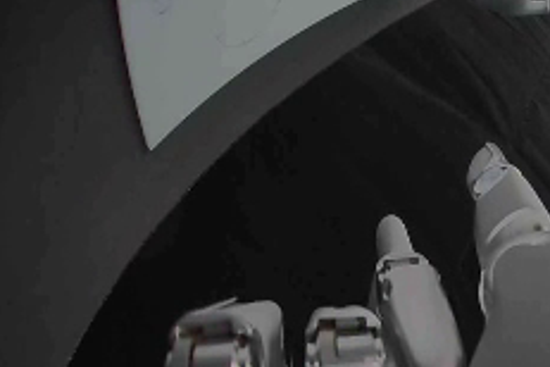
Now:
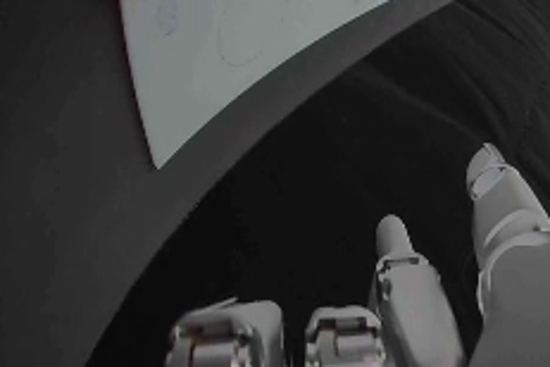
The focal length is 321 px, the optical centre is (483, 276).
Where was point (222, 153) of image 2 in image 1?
[217, 135]
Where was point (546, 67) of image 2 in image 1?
[546, 61]
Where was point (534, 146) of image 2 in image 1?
[533, 139]
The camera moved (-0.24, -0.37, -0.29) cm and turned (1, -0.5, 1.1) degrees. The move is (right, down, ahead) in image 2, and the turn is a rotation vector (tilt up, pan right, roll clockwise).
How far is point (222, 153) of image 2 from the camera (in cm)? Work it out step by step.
In image 1: (217, 135)
Lens distortion: too large to triangulate
Depth ≈ 21.4 cm
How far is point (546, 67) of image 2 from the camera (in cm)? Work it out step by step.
In image 1: (546, 61)
Lens distortion: too large to triangulate
Depth ≈ 161.8 cm
